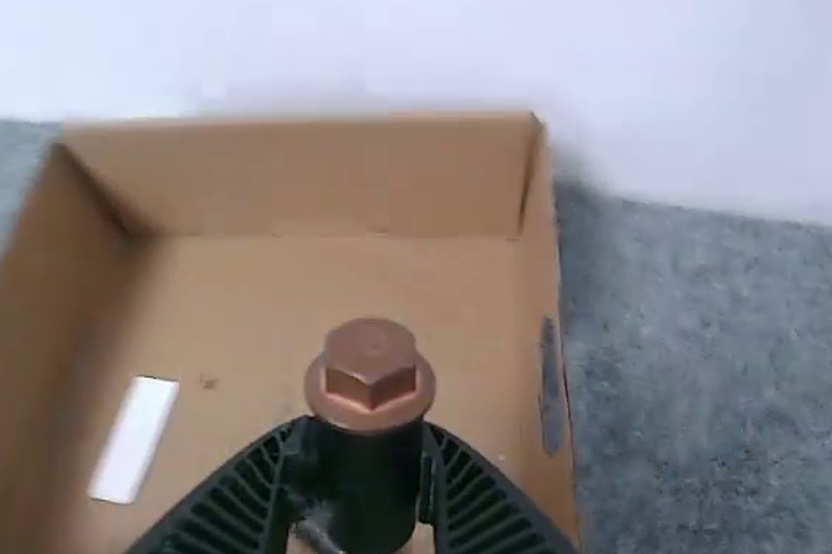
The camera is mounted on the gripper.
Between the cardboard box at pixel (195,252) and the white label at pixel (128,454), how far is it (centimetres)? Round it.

10 centimetres

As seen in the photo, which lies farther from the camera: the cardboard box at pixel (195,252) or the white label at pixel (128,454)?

the cardboard box

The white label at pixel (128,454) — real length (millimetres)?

51 millimetres

